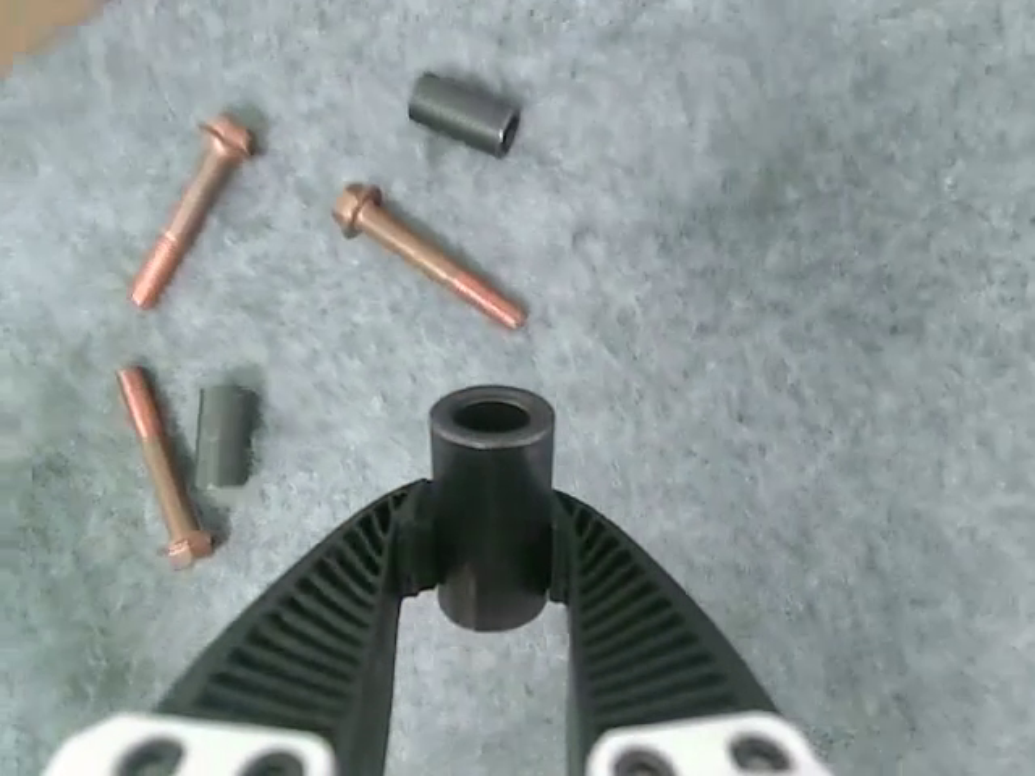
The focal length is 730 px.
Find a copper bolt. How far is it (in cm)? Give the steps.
Location: (228, 141)
Opposite edges: (131, 288), (236, 123)
Size in the image = √((236 − 131)² + (288 − 123)²) = 196 px
True size ≈ 7.0 cm
Distance from the camera = focal length × true size / size in the image = 730 × 7.0 / 196 = 26.1 cm
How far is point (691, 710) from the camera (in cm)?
8.1
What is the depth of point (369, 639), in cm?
9.3
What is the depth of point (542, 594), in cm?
12.6
